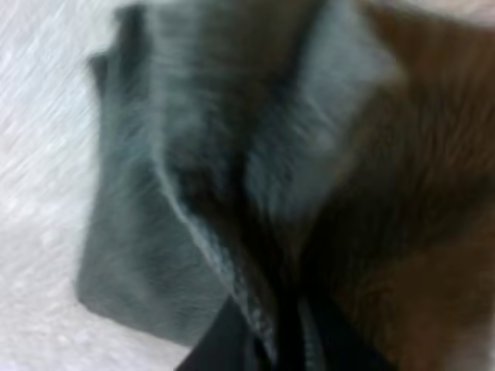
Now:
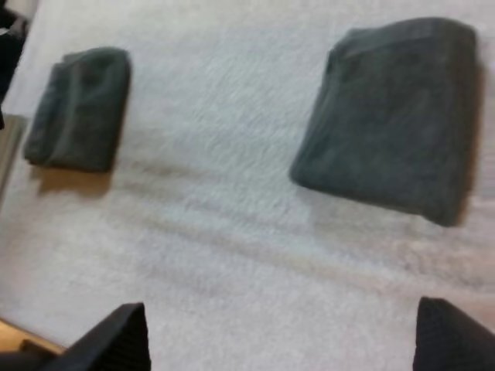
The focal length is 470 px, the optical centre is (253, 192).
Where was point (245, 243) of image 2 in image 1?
out of view
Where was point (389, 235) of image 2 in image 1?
out of view
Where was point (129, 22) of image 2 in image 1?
out of view
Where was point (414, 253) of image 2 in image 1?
out of view
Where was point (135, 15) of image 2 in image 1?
out of view
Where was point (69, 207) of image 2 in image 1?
out of view
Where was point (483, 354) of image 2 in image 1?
on the gripper
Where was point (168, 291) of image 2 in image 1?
out of view
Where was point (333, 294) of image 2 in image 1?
out of view
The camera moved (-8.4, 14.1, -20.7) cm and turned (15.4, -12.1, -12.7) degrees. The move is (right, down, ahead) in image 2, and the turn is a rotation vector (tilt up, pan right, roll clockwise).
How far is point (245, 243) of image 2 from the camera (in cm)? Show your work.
Match in image 1: out of view, so can't triangulate
Estimated depth ≈ 45.4 cm
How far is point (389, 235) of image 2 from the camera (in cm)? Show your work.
Match in image 1: out of view, so can't triangulate
Estimated depth ≈ 38.7 cm
